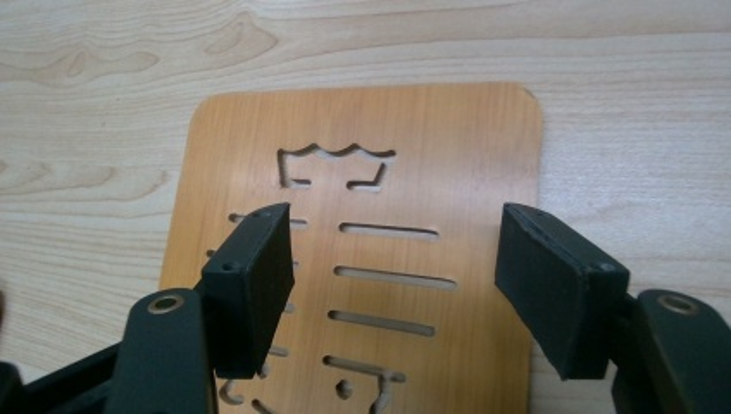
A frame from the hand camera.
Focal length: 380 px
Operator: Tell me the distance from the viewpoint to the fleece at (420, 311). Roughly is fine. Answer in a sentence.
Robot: I don't see the fleece anywhere in the frame.
